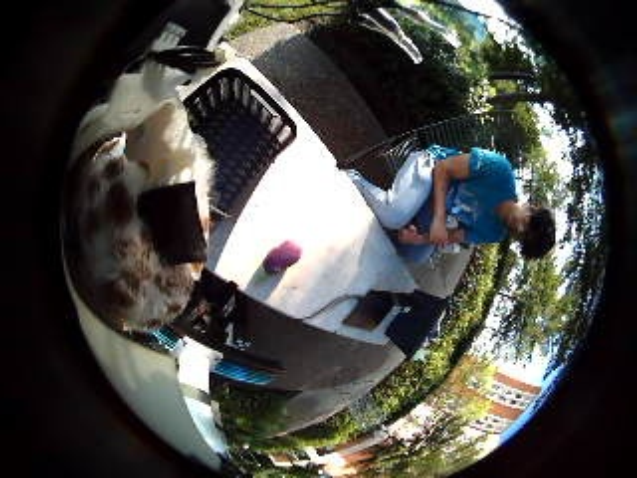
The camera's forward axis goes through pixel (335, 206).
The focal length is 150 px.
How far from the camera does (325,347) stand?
1366 millimetres

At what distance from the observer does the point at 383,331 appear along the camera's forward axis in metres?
0.95

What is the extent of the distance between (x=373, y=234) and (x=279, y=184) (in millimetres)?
472

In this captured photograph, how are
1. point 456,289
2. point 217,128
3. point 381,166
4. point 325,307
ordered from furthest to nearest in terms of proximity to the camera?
1. point 456,289
2. point 381,166
3. point 325,307
4. point 217,128

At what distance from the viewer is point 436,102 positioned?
80.5 cm

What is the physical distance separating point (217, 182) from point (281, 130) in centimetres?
24.2

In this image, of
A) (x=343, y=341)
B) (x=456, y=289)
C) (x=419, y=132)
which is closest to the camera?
(x=419, y=132)

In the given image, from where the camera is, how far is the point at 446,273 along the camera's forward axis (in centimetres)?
241.1

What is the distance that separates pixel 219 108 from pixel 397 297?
3.544 ft

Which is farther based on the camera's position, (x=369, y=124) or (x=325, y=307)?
(x=369, y=124)

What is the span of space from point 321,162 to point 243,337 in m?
0.65

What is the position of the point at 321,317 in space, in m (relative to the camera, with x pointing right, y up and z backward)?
(-0.053, -0.468, -0.648)

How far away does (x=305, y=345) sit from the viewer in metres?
1.24

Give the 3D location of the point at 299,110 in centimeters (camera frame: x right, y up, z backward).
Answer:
(-22.7, 76.1, -87.5)

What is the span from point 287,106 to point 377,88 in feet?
3.69

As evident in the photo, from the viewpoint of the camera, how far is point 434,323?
712 mm

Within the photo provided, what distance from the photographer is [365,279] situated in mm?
725

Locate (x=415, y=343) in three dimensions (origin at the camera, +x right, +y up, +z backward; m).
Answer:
(0.540, -0.802, -0.711)

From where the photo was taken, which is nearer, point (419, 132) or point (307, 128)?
point (307, 128)

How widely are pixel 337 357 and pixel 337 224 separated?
1.98 meters

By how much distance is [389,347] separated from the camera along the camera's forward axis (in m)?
2.11

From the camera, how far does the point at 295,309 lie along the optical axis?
576mm

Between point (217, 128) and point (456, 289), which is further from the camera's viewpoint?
point (456, 289)
